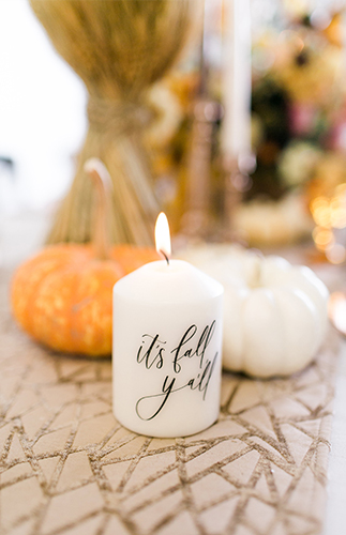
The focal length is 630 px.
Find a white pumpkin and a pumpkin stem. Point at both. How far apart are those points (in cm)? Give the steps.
White pumpkin: at (266, 310), depth ≈ 32.2 cm
Pumpkin stem: at (100, 205), depth ≈ 35.1 cm
Difference in the image plane ≈ 10.6 cm
Depth difference = 35.1 − 32.2 = 2.9 cm
Total distance = √(difference in the image plane² + depth difference²) = √(10.6² + 2.9²) = 11.0 cm
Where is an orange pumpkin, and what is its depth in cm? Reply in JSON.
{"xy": [73, 294], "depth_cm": 34.3}
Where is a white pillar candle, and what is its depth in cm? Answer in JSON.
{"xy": [166, 349], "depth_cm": 27.1}
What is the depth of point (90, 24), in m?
0.376
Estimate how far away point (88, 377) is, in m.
0.336
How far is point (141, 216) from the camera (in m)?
0.428
